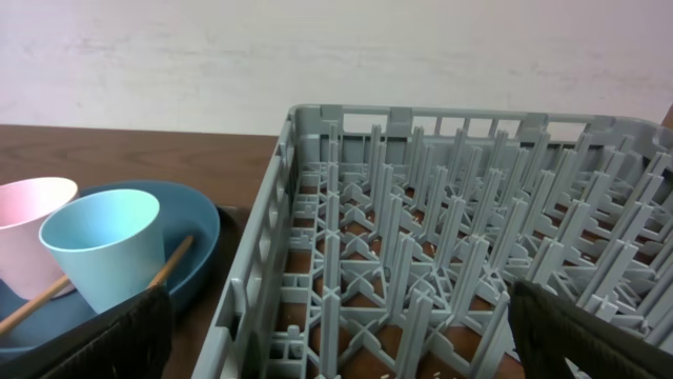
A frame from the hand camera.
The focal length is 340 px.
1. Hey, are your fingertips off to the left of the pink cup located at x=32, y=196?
No.
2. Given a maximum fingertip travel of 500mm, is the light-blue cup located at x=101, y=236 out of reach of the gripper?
No.
